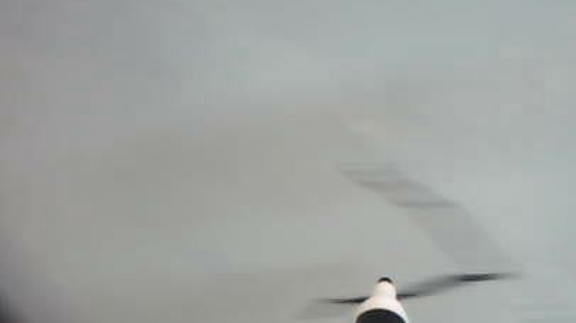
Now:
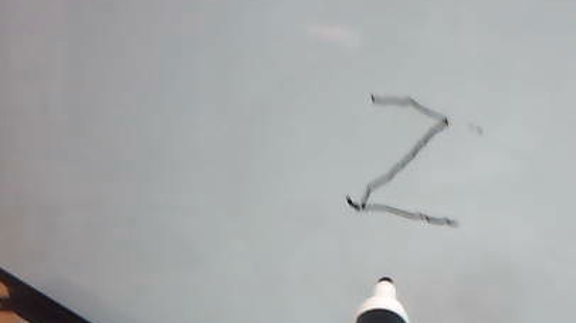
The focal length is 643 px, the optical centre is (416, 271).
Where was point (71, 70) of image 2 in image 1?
out of view
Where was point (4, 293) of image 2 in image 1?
out of view
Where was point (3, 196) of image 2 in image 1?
out of view
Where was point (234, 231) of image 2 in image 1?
[144, 245]
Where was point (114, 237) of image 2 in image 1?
out of view
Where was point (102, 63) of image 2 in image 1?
out of view
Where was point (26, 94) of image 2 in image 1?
out of view
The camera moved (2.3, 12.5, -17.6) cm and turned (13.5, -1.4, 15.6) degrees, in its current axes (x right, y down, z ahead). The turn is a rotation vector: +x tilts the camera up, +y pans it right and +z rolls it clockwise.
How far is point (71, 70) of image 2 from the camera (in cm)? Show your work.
Match in image 1: out of view, so can't triangulate
Depth by eye: about 54.6 cm
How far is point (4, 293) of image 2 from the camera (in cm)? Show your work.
Match in image 1: out of view, so can't triangulate
Depth by eye: about 66.8 cm
